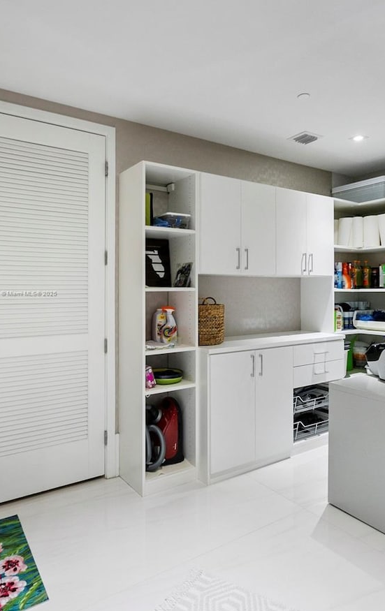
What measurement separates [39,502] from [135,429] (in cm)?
74

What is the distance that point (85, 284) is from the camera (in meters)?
2.93

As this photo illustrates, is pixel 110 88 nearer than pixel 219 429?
Yes

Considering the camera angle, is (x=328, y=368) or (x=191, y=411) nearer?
(x=191, y=411)

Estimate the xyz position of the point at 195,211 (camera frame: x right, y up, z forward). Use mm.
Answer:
(24, 654, 2937)

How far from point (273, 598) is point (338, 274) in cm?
295

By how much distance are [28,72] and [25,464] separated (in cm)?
237

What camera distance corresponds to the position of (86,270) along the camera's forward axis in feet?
9.59

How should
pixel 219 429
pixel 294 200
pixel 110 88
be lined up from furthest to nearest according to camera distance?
pixel 294 200 → pixel 219 429 → pixel 110 88

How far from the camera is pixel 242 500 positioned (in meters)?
2.76

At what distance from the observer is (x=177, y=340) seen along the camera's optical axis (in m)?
3.12

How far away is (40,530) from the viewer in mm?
2415

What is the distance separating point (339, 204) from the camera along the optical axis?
4072 millimetres

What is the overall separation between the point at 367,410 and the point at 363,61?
1.94 metres

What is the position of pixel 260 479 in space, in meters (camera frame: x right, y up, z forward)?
(0.49, -1.23, 3.06)

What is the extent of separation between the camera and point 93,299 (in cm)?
297

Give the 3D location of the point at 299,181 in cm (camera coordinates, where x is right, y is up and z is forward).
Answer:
(105, 122, 416)

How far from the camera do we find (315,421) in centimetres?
373

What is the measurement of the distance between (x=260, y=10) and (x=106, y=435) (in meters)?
2.69

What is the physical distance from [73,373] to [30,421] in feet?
1.30

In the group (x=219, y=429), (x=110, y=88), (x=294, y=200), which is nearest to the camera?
(x=110, y=88)

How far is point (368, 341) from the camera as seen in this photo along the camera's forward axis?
4464mm

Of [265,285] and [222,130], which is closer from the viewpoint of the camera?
[222,130]
